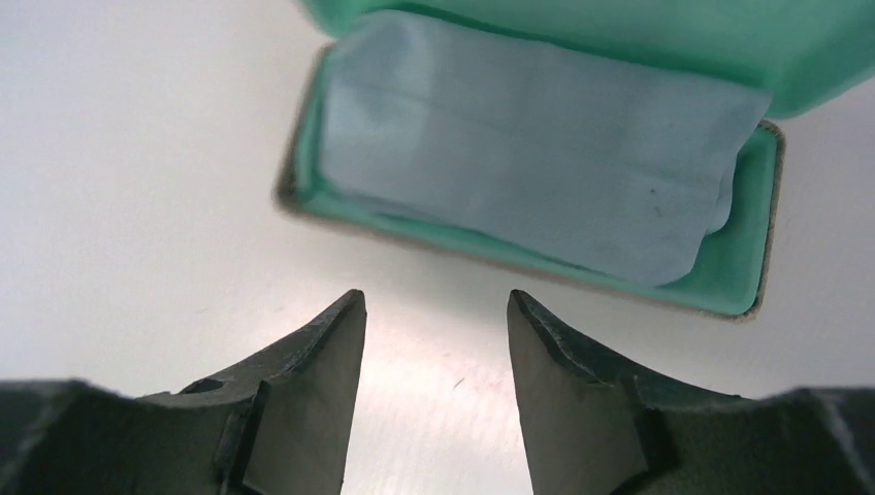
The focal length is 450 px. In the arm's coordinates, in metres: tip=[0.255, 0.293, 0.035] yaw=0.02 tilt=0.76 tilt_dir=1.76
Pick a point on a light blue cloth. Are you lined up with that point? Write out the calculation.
Light blue cloth: pixel (548, 146)
Going straight down, the gripper lands at: (448, 278)
Error right in the image ≈ 0.038 m
Error up in the image ≈ 0.052 m
Image right, in the arm's axes = (cos(yaw), sin(yaw)) = (cos(0.02), sin(0.02)) = (1.000, 0.020)
Image up, in the arm's axes = (-sin(yaw), cos(yaw)) = (-0.020, 1.000)
Move = error right × image right + error up × image up = 0.038 × (1.000, 0.020) + 0.052 × (-0.020, 1.000) = (0.037, 0.053) m
Target = tip + move = (0.255, 0.293) + (0.037, 0.053) = (0.292, 0.346) m
Length of the move = √(0.037² + 0.053²) = 0.065 m
Lined up (within 0.02 m)? 0.065 ≥ 0.02, so no
